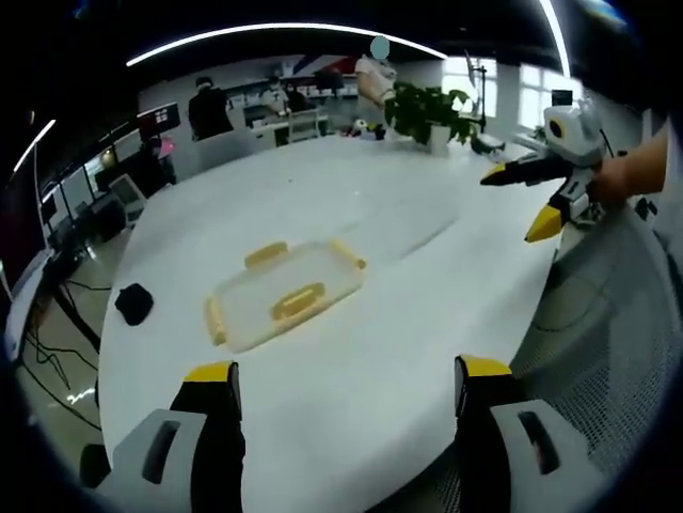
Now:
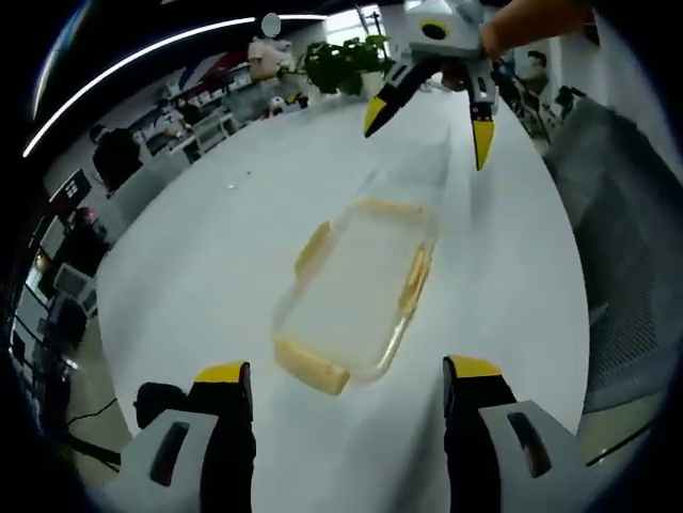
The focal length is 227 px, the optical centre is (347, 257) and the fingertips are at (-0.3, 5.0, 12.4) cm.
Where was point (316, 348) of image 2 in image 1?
[224, 315]
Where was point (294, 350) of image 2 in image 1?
[211, 306]
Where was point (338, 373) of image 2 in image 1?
[217, 330]
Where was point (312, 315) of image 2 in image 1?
[239, 296]
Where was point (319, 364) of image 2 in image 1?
[215, 321]
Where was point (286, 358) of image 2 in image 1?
[207, 309]
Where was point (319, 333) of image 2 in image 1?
[233, 308]
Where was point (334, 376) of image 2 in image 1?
[216, 331]
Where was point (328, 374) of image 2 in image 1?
[214, 328]
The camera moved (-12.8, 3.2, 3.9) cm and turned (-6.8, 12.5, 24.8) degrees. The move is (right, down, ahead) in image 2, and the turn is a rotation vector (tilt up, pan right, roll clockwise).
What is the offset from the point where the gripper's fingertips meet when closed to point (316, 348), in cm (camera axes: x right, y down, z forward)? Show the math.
In image 1: (224, 315)
Lens distortion: too large to triangulate
Estimated depth ≈ 17.2 cm
Right of the camera ≈ -2.5 cm
Down from the camera ≈ 7.4 cm
From the fingertips = (right, down, depth) - fingertips = (-2.5, 7.4, 17.2) - (-0.3, 5.0, 12.4) = (-2.2, 2.4, 4.8) cm
If I closed now, would that point be between the fingertips? no
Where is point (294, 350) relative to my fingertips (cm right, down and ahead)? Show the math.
In image 1: (211, 306)
Lens distortion: too large to triangulate
Estimated depth ≈ 16.0 cm
Right of the camera ≈ -4.1 cm
Down from the camera ≈ 7.1 cm
From the fingertips = (right, down, depth) - fingertips = (-4.1, 7.1, 16.0) - (-0.3, 5.0, 12.4) = (-3.8, 2.1, 3.6) cm
If I closed now, would that point be between the fingertips? no
